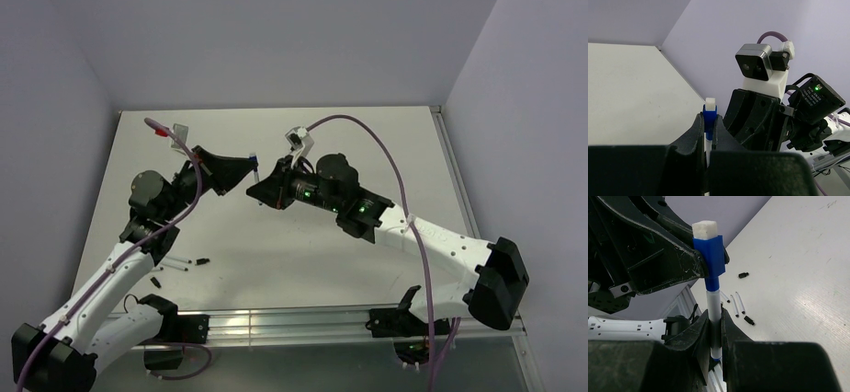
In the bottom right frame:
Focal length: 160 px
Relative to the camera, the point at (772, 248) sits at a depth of 51.9 cm.
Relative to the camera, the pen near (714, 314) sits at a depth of 11.5 cm.
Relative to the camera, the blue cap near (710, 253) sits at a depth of 8.6 cm.
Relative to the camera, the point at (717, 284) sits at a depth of 10.1 cm.
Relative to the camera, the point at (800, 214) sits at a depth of 50.4 cm.
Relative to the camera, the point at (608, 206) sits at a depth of 10.9 cm.
